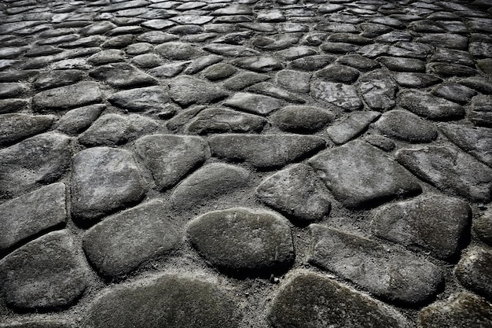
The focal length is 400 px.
Give an estimate of the distance between pixel <391, 170> and pixel <222, 217>. Answer in inches. Just the number.
14.3

How far from the camera would you say the gray stone seen at <374, 265> is (inches)? Just the number.
25.2

Guess how far pixel <391, 170> is from the lens. Answer in inches. Just the number.
32.4

Looking at this photo, what's the depth of pixel <222, 217> (inches)? Just the number.
28.1

What's the camera depth reading for pixel <205, 257> (inches)? Just the number.
25.9

How far is pixel <328, 220> from where the picture was taken (inches)? Just the number.
28.4

